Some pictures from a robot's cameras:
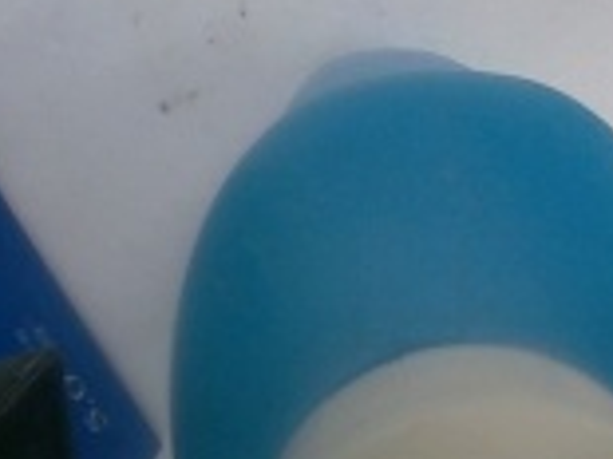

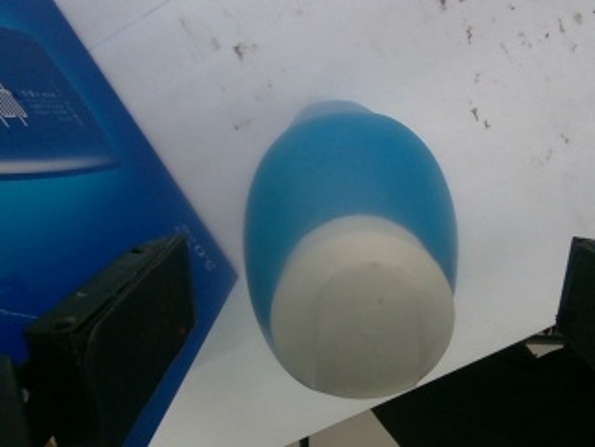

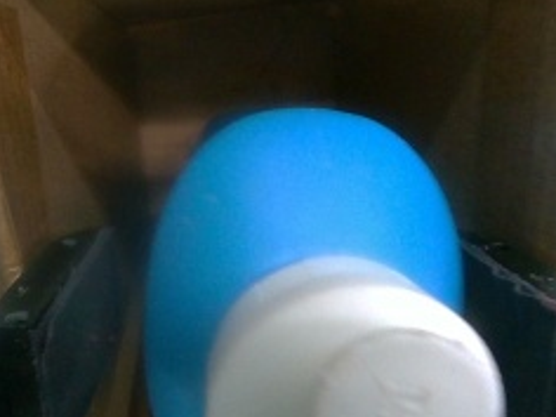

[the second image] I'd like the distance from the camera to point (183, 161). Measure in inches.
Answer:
About 9.7 inches.
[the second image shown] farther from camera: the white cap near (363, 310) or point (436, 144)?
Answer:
Point (436, 144).
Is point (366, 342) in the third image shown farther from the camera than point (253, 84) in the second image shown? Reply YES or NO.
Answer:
NO.
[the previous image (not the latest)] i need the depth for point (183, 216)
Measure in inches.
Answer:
About 9.4 inches.
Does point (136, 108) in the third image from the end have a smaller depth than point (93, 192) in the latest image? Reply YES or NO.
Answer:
NO.
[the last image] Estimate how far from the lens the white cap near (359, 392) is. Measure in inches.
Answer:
About 2.2 inches.
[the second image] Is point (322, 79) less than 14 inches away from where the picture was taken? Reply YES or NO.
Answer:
YES.
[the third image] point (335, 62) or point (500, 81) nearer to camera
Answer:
Point (500, 81).
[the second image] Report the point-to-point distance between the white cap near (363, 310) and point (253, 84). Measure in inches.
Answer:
About 7.9 inches.
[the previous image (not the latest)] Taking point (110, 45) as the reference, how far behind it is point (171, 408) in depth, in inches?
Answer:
About 2.6 inches.
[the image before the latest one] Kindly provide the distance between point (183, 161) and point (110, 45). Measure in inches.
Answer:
About 2.8 inches.
